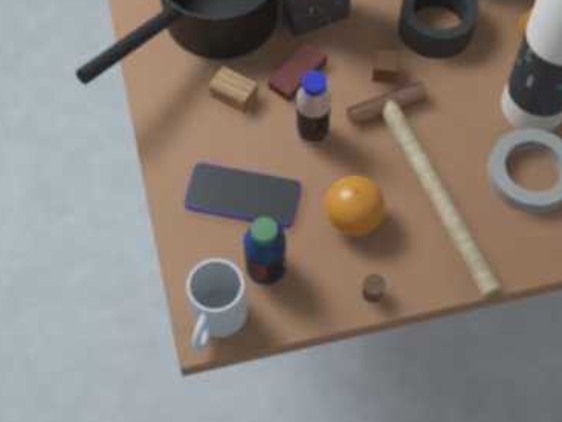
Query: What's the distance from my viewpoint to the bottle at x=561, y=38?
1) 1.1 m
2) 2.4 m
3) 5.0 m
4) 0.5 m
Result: 1
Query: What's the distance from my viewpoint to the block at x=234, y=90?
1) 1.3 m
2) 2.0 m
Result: 1
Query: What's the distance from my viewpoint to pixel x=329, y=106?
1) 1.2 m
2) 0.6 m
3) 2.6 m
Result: 1
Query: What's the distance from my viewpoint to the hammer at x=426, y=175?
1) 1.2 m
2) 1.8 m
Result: 1
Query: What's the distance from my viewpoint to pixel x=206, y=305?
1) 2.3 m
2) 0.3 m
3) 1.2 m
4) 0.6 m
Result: 3
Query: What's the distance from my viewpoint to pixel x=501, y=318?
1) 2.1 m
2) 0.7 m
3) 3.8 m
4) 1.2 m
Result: 1
